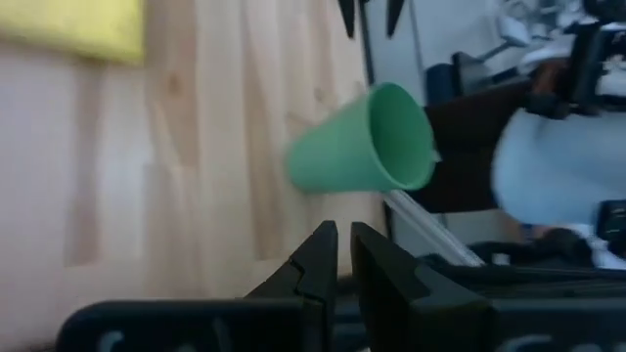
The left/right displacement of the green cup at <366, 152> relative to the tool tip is 1.0 inches to the right.
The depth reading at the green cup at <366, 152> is 8.8 inches.
